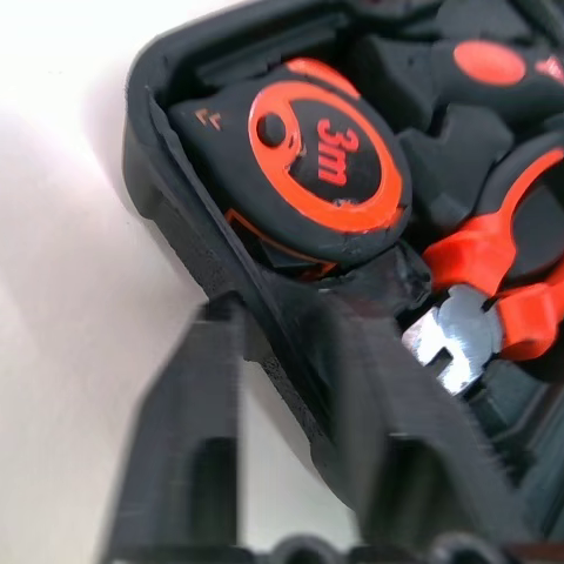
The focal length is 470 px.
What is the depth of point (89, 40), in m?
0.134
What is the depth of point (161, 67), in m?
0.101
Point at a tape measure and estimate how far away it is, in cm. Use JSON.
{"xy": [304, 167], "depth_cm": 10.8}
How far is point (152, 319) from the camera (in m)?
0.117
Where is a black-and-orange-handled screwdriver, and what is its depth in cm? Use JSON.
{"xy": [409, 79], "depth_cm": 13.5}
